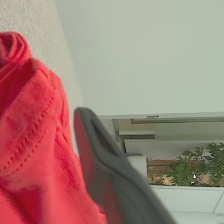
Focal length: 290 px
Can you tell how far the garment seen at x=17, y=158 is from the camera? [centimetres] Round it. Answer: roughly 11cm
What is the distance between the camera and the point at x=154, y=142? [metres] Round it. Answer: roughly 4.06m
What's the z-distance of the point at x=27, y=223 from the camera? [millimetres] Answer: roughly 145mm
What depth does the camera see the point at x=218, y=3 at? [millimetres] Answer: roughly 671mm
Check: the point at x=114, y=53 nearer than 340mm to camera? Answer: no
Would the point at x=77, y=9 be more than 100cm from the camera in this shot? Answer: no
